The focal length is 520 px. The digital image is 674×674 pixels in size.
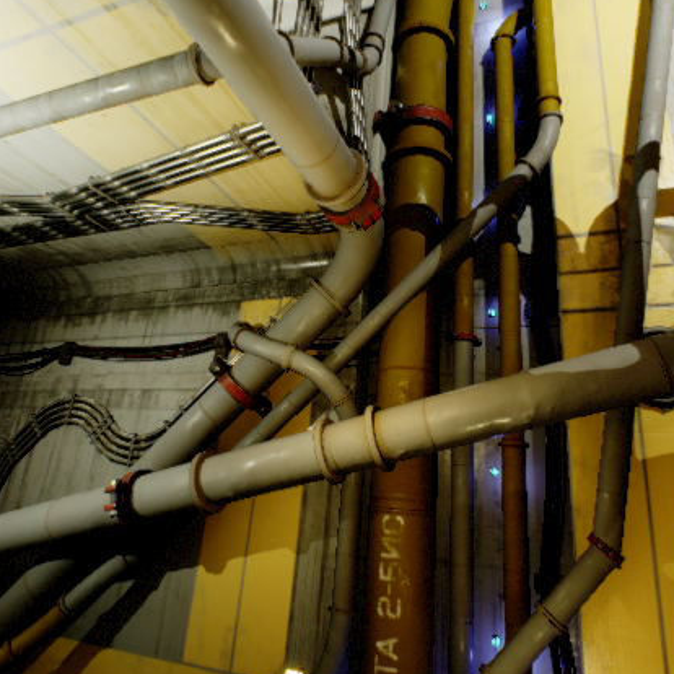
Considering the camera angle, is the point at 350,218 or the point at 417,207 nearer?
the point at 350,218

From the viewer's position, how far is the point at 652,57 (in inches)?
221

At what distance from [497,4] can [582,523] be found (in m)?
7.73

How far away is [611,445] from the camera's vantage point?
4736mm

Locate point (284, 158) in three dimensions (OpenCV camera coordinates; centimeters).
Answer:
(-54, -188, 542)

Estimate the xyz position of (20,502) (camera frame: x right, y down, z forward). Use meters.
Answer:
(-4.67, 2.43, 8.08)

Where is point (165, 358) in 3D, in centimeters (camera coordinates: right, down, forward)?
(-249, 30, 776)

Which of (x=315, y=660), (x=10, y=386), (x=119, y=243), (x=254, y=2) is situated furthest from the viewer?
(x=10, y=386)

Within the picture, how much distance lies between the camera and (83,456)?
7.87 m

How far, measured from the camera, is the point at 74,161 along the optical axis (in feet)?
19.2

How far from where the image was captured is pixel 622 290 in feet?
16.7

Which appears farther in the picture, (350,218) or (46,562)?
(46,562)

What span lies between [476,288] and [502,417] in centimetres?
259

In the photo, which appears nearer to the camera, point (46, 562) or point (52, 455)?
point (46, 562)

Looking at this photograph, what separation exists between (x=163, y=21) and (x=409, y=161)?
12.1 ft

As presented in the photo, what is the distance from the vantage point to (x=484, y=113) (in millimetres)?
7458

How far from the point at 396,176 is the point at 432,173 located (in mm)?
482

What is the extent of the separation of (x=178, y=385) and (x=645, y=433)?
5.88 metres

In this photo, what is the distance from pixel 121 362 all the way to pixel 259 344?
10.5 ft

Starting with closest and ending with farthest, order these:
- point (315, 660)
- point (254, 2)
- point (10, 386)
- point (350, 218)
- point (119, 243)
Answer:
1. point (254, 2)
2. point (350, 218)
3. point (315, 660)
4. point (119, 243)
5. point (10, 386)

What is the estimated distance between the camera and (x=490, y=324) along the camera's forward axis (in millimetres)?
6446

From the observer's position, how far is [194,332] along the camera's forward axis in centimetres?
777

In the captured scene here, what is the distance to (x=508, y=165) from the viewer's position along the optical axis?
6.58 m
